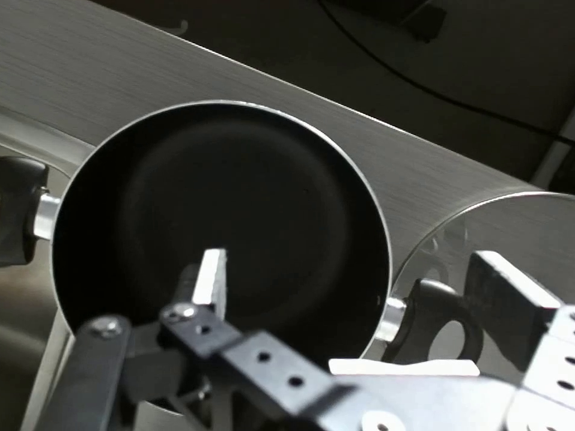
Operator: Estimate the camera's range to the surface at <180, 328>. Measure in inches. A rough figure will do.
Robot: 4
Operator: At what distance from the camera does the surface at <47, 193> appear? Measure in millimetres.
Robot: 310
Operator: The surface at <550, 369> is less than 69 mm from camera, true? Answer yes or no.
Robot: no
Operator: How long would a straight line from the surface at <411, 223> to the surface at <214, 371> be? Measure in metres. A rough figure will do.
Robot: 0.34
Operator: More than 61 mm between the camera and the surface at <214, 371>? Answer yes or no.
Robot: yes
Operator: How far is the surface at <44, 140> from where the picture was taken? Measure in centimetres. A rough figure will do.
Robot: 39
